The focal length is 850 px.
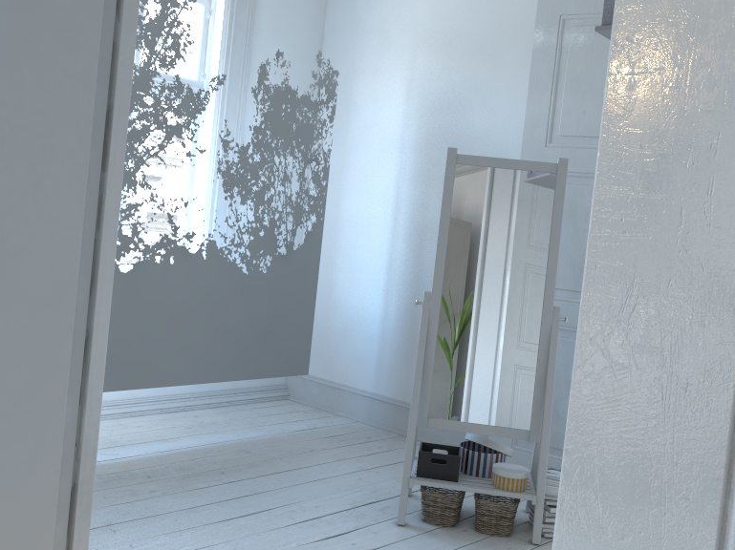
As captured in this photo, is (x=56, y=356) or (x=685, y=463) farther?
(x=56, y=356)

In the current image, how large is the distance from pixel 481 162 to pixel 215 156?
1881 mm

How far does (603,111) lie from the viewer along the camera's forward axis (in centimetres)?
64

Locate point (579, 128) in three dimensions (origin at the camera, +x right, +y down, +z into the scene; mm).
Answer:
(986, -682, 3919)

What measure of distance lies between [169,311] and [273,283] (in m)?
0.66

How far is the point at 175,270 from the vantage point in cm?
404

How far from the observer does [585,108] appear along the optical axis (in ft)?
12.8

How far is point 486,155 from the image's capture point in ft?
14.6

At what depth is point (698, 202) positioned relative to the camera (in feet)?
1.93

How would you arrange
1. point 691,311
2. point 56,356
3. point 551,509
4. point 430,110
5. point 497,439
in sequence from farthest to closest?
point 430,110 > point 497,439 > point 551,509 > point 56,356 > point 691,311

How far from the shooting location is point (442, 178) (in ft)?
15.2

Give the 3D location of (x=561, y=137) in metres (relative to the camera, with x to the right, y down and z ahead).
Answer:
(0.92, -0.65, 3.98)

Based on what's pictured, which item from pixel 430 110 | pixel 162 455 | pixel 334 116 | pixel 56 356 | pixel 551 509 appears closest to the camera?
pixel 56 356

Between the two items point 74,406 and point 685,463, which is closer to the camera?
point 685,463

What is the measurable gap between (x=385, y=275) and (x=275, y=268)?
0.70 meters

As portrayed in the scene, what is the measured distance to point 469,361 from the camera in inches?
134

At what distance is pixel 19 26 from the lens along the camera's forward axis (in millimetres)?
1576

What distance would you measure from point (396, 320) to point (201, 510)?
1.89 metres

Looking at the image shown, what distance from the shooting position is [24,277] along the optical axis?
5.39ft

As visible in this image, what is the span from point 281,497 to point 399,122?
91.2 inches

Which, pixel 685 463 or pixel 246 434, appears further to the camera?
pixel 246 434

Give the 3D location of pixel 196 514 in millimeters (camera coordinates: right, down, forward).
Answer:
(-639, 895, 3191)

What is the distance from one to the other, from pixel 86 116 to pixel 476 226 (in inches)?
79.2
